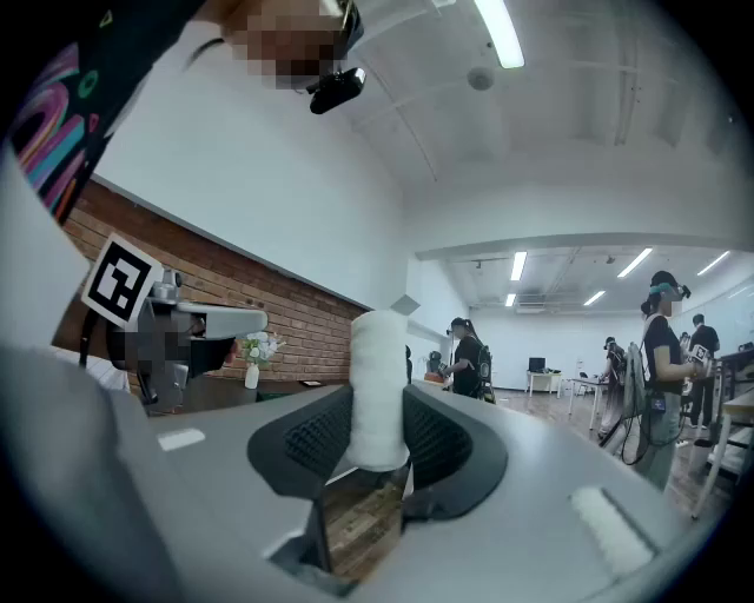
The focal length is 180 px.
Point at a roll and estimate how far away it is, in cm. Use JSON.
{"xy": [379, 365], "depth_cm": 10.4}
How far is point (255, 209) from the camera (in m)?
0.774
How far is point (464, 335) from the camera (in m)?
1.896
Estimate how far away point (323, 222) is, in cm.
116.2
